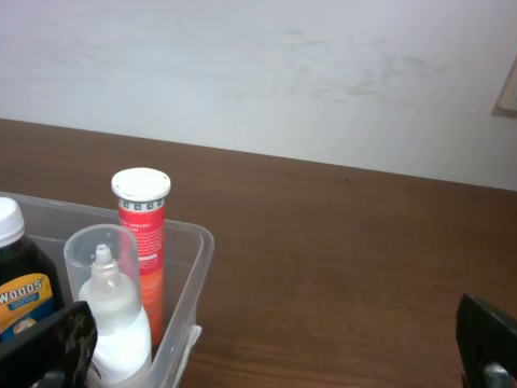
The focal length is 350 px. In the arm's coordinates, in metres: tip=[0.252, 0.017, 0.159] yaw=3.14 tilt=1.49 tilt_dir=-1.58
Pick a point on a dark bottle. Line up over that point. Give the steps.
Dark bottle: pixel (12, 295)
Where the gripper would land: below the image
Offset right in the image ~ -0.152 m
Offset up in the image ~ 0.099 m
Image right, in the arm's axes = (cos(yaw), sin(yaw)) = (cos(3.14), sin(3.14)) = (-1.000, 0.002)
Image up, in the arm's axes = (-sin(yaw), cos(yaw)) = (-0.002, -1.000)
Move = offset right * image right + offset up * image up = -0.152 * (-1.000, 0.002) + 0.099 * (-0.002, -1.000) = (0.152, -0.099) m
New position = tip + move = (0.252, 0.017) + (0.152, -0.099) = (0.404, -0.082) m
Length of the move = sqrt(0.152**2 + (-0.099)**2) = 0.181 m
Already lined up (within 0.02 m)? 0.181 >= 0.02, so no
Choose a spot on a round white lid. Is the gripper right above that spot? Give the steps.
Round white lid: pixel (141, 183)
Where the gripper would land: below the image
Offset right in the image ~ -0.071 m
Offset up in the image ~ 0.122 m
Image right, in the arm's axes = (cos(yaw), sin(yaw)) = (cos(3.14), sin(3.14)) = (-1.000, 0.002)
Image up, in the arm's axes = (-sin(yaw), cos(yaw)) = (-0.002, -1.000)
Move = offset right * image right + offset up * image up = -0.071 * (-1.000, 0.002) + 0.122 * (-0.002, -1.000) = (0.071, -0.122) m
New position = tip + move = (0.252, 0.017) + (0.071, -0.122) = (0.323, -0.105) m
Length of the move = sqrt(0.071**2 + (-0.122)**2) = 0.141 m
Lined up (within 0.02 m)? 0.141 >= 0.02, so no
